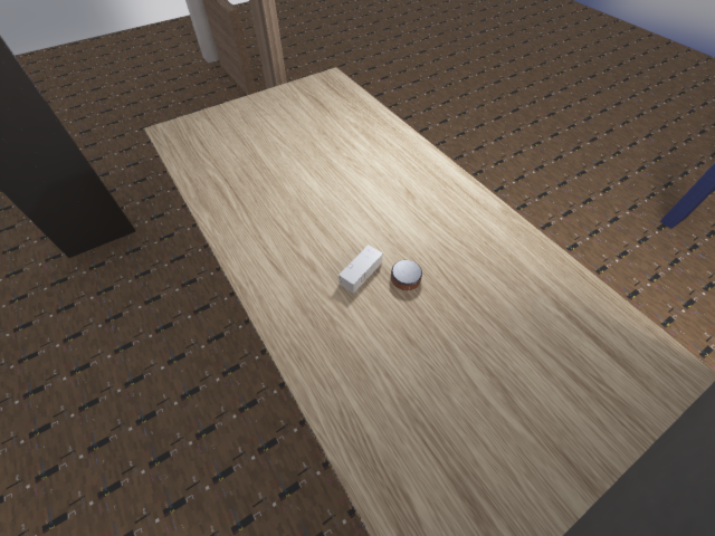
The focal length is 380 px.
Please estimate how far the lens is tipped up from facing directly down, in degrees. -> 36 deg.
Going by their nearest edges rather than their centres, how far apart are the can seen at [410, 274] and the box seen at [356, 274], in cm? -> 4 centimeters.
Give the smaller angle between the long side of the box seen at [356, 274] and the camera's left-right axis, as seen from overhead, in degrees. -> 52 deg.
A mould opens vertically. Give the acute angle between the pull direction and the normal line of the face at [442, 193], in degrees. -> 0 deg.
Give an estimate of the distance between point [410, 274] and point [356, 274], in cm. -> 15 centimeters.
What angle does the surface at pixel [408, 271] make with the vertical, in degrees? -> 90 deg.
